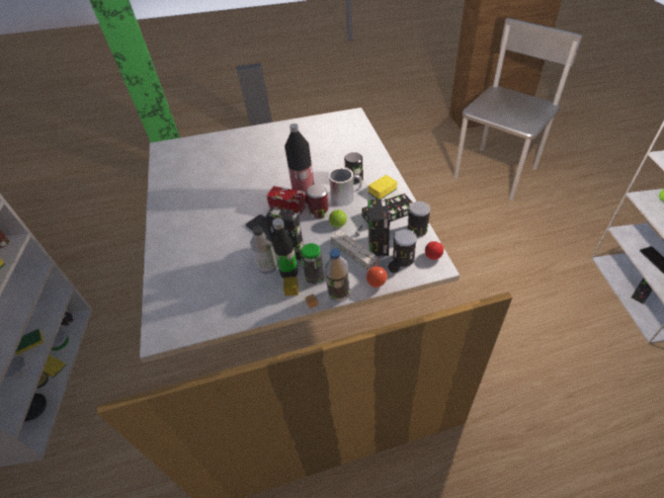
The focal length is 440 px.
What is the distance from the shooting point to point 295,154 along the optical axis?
1.544 m

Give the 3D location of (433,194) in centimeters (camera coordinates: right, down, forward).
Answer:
(62.7, -34.1, 269.4)

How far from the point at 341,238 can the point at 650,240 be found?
5.183 feet

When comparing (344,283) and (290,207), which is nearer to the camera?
(344,283)

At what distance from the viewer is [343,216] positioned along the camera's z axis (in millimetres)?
1567

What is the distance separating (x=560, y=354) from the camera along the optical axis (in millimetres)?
1893

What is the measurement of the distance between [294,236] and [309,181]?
1.004 feet

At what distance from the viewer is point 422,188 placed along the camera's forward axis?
2740 millimetres

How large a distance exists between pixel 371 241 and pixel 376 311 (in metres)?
0.768

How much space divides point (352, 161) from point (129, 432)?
111.9cm

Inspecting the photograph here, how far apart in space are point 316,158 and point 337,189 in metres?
0.335

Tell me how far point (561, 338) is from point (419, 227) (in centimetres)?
99.8

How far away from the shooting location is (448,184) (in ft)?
9.021

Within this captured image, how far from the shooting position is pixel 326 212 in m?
1.635

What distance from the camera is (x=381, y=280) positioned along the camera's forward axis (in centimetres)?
136.3

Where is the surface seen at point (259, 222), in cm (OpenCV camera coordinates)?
(-26.3, -9.6, 164.0)

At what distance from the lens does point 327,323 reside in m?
2.107

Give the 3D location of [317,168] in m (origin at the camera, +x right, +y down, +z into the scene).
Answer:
(-0.059, -0.337, 1.857)

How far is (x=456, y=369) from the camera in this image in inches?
52.74
